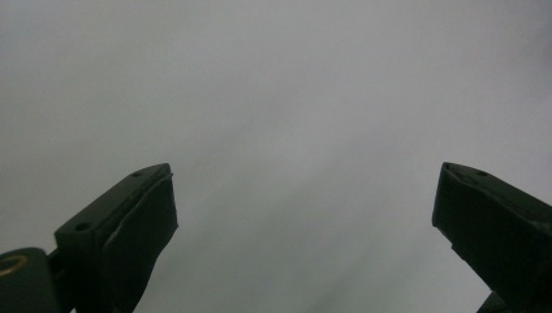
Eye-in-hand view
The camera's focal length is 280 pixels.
**Question:** From this vantage point, how far off is the spot at (52, 90)? Tell me briefly.
**Answer:** Looks like 146 mm.

**Question:** In terms of depth, which comes first from the camera: the spot at (35, 209) or the spot at (451, 86)? Tell me briefly.
**Answer:** It looks like the spot at (35, 209) is nearer.

**Question:** Please tell me whether the spot at (501, 230) or the spot at (363, 234) is farther from the camera. Tell me briefly.
**Answer:** Farther: the spot at (363, 234)

